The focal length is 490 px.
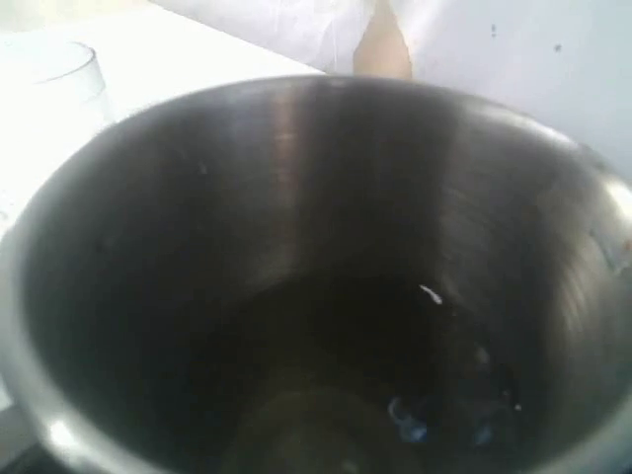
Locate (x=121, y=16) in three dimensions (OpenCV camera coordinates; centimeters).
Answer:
(-40.8, -42.2, 103.8)

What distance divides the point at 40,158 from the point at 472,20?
0.460 metres

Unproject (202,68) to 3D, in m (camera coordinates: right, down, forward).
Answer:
(-0.173, -0.227, 0.753)

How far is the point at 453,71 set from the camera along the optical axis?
1.918 feet

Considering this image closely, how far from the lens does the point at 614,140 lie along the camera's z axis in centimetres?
47.7

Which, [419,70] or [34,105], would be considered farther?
[419,70]

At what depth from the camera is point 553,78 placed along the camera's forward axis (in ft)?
1.644

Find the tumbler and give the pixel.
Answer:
[296, 197]

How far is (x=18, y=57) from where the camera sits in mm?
324

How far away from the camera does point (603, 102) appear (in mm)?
472

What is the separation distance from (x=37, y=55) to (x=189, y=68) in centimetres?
44.4

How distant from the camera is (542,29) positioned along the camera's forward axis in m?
0.491

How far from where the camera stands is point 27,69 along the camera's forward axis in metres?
0.323

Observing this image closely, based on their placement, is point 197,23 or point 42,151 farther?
point 197,23

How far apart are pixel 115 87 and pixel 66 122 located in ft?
1.468

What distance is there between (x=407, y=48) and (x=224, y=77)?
27.0cm

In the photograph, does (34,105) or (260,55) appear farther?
(260,55)

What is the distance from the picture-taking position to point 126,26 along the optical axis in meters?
0.971
